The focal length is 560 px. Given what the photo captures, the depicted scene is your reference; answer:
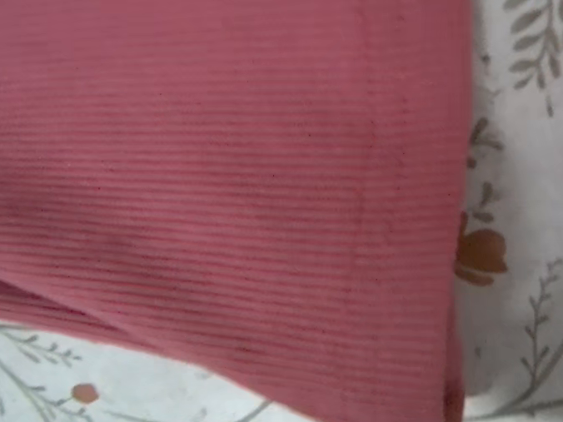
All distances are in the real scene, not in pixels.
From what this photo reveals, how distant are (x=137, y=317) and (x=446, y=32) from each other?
79 millimetres

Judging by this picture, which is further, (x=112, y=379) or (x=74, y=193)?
(x=112, y=379)

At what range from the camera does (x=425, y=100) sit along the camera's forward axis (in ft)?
0.297

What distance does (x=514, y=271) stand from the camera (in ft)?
0.306

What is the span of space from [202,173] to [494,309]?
5.7 cm

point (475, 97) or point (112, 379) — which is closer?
point (475, 97)

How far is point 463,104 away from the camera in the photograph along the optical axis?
0.087 meters

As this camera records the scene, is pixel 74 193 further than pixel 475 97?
Yes

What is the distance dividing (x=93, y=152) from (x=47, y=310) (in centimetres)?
4.3

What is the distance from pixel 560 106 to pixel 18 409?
0.514 ft

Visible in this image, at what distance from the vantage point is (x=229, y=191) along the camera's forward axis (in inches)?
4.23

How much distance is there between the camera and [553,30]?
77 mm

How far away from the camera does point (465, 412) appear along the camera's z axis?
0.357 ft

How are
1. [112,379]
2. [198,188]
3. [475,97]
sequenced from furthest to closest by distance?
[112,379]
[198,188]
[475,97]

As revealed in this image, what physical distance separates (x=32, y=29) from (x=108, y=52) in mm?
17

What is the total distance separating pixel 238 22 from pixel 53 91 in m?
0.040

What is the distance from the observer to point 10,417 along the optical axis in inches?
7.08

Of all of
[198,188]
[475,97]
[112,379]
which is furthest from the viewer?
[112,379]

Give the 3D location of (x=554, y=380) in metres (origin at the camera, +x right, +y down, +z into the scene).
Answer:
(0.050, 0.030, 0.096)

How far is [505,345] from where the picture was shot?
3.90 inches

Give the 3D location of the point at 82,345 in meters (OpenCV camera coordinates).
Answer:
(-0.043, 0.029, 0.155)

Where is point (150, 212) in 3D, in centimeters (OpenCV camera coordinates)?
(-2.2, 0.0, 11.9)

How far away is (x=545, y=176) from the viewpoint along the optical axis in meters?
0.085
